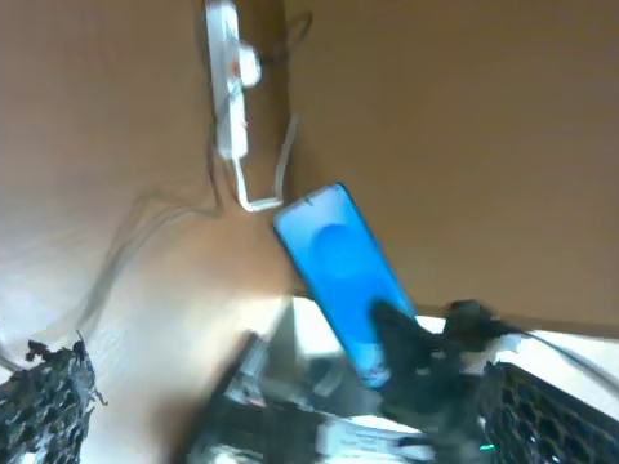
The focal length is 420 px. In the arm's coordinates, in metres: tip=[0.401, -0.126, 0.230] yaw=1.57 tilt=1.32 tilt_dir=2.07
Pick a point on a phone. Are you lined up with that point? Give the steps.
Phone: pixel (321, 227)
Spot straight below the gripper: left of the image
Error right in the image ≈ 0.236 m
Error up in the image ≈ 0.046 m
Image right, in the arm's axes = (cos(yaw), sin(yaw)) = (cos(1.57), sin(1.57)) = (0.001, 1.000)
Image up, in the arm's axes = (-sin(yaw), cos(yaw)) = (-1.000, 0.001)
Move = error right × image right + error up × image up = 0.236 × (0.001, 1.000) + 0.046 × (-1.000, 0.001) = (-0.046, 0.236) m
Target = tip + move = (0.401, -0.126) + (-0.046, 0.236) = (0.355, 0.110) m
Length of the move = √((-0.046)² + 0.236²) = 0.240 m
Lined up (within 0.02 m)? 0.240 ≥ 0.02, so no
